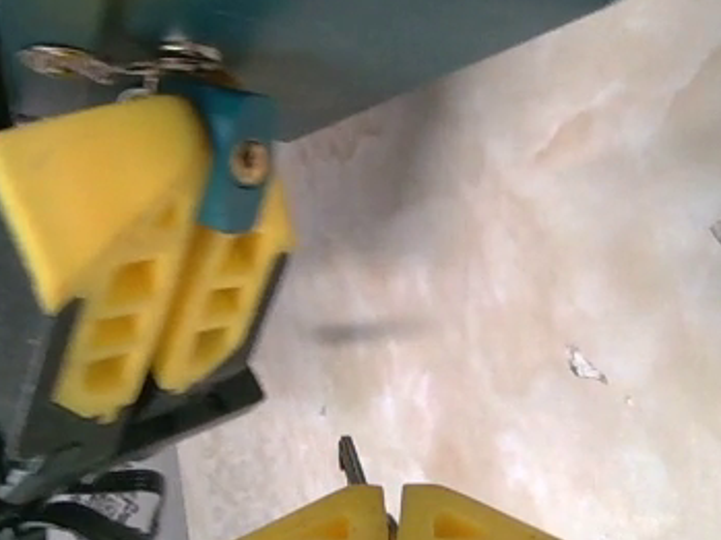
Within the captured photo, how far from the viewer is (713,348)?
0.438ft

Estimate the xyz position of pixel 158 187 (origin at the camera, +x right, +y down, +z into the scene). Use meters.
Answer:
(-0.034, -0.014, 0.137)

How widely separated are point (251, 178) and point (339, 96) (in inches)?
1.22

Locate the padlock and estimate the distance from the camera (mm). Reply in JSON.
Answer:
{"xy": [230, 160], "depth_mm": 140}

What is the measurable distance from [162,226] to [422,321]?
110 mm

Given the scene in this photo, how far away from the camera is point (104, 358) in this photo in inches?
6.27

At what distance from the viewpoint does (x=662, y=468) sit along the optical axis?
0.490ft

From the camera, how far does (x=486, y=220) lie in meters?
0.195

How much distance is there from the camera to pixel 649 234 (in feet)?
0.471

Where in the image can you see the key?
(346, 454)

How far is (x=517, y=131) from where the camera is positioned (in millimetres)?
178

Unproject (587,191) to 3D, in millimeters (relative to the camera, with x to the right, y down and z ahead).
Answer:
(45, -16, 158)

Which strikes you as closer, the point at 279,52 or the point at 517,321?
the point at 279,52

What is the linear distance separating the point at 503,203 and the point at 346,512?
115mm

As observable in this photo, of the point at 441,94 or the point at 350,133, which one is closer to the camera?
the point at 441,94

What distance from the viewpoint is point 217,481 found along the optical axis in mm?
576

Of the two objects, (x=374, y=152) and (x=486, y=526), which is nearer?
(x=486, y=526)

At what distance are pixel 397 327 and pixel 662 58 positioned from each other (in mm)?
137

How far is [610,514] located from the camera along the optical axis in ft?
0.545
